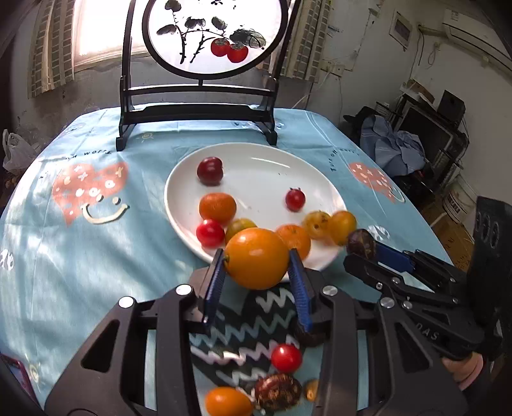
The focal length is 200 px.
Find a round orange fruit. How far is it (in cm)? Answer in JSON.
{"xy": [256, 259], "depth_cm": 9.9}
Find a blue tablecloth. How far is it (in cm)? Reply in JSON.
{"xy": [96, 256], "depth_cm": 16.8}
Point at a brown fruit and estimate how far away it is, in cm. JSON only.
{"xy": [362, 245], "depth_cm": 14.3}
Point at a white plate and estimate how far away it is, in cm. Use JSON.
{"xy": [266, 160], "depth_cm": 35.1}
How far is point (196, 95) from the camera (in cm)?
89.2
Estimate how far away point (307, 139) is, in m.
0.481
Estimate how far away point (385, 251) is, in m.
0.158
